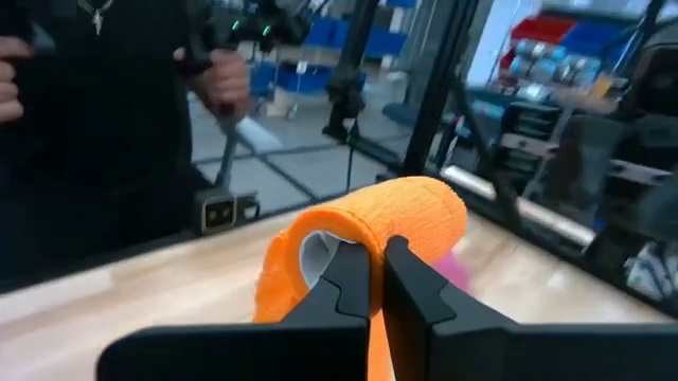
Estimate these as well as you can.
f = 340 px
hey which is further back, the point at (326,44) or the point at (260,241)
The point at (326,44)
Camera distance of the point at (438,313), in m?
~0.062m
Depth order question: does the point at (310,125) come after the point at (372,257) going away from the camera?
Yes
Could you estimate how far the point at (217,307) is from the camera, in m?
~0.335m
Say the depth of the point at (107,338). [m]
~0.283m
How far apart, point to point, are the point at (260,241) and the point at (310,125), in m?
~3.167m
